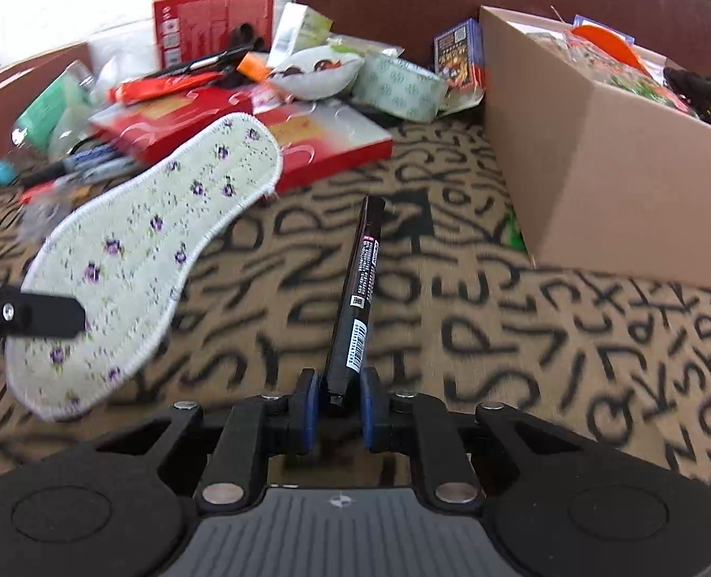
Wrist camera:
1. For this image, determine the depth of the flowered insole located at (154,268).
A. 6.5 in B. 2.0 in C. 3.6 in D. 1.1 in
A.
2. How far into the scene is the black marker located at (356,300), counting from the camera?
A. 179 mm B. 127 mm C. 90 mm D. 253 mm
A.
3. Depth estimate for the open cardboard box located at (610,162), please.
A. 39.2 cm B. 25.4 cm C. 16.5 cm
C.
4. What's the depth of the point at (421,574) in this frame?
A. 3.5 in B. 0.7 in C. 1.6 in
C.
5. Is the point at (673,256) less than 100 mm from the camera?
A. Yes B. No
B.
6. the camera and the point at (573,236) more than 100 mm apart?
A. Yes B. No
A.
